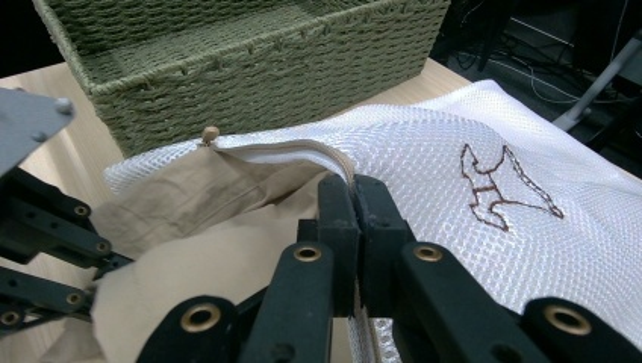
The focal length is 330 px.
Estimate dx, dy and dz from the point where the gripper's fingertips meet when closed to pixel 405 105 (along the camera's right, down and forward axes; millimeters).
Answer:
(96, -101, 295)

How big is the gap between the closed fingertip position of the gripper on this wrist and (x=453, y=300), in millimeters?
59

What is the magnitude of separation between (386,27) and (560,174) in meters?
0.229

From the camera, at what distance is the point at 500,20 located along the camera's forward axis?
1.521 meters

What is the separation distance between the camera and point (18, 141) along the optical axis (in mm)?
113

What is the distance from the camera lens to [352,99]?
0.385m

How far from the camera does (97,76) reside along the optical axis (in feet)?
1.272

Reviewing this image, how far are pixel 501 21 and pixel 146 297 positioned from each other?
1.834 metres

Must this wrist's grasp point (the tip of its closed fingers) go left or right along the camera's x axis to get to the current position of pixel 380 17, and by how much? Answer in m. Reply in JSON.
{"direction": "right", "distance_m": 0.050}

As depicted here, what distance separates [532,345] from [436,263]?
22 mm

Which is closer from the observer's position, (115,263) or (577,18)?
(115,263)

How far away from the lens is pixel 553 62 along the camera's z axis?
5.454 ft

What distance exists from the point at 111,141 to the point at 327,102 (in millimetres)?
227

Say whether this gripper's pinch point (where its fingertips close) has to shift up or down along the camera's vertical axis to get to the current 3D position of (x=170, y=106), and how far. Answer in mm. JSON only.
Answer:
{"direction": "up", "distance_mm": 61}

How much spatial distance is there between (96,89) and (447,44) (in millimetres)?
1678

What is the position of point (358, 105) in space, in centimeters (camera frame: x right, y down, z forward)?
(4.6, -9.2, 39.9)

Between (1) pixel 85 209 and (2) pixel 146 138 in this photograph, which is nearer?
(1) pixel 85 209

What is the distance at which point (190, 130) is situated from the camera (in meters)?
0.267

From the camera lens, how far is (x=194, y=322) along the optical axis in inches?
2.25

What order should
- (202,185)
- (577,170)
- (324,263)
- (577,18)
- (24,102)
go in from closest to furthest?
(324,263)
(24,102)
(202,185)
(577,170)
(577,18)

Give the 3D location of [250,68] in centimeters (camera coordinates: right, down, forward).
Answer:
(-5.6, -9.0, 26.2)

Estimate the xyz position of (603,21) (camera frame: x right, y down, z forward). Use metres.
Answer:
(1.226, -0.691, 1.420)

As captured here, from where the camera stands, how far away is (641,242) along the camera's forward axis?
10.70 inches

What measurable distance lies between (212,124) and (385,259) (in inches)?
9.21

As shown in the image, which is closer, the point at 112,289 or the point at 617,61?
the point at 112,289

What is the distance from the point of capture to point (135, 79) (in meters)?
0.209

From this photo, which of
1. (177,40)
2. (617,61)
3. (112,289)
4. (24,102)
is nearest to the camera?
(24,102)
